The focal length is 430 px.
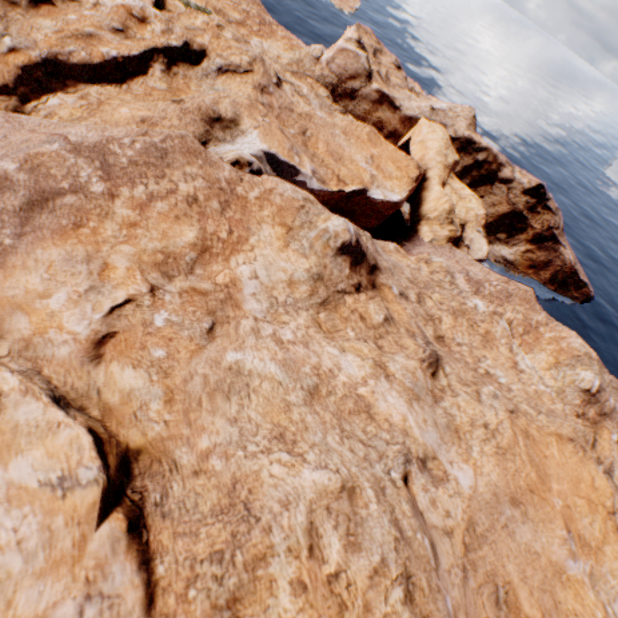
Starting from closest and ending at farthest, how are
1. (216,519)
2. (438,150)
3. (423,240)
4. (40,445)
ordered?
1. (40,445)
2. (216,519)
3. (423,240)
4. (438,150)

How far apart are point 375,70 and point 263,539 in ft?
204

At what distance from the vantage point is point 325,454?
1654 cm

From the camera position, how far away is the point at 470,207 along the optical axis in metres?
51.2

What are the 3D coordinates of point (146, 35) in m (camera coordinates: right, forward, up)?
(-12.93, 32.74, 21.59)

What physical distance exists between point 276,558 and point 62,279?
13.3 meters

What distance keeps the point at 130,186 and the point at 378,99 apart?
44.3 meters

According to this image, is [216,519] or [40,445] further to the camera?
[216,519]

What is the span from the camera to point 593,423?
38.5 metres

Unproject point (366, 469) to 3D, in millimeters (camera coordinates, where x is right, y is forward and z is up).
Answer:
(2205, 17291, -6388)

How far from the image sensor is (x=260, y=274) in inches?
914

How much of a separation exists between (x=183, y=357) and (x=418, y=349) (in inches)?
554

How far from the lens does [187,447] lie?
1515 centimetres

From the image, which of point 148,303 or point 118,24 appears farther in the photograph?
point 118,24

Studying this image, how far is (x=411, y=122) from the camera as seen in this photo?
57.5m

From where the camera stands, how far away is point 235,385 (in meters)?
18.1

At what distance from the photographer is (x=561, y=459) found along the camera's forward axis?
79.1 feet

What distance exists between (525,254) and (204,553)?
64657 mm

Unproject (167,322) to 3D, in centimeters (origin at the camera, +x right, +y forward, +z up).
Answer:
(-640, 1861, -60)

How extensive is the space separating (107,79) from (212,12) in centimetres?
2910

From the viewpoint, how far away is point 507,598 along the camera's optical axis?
18.7 metres

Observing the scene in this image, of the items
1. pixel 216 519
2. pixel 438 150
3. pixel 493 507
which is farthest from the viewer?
pixel 438 150

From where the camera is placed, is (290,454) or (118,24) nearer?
(290,454)
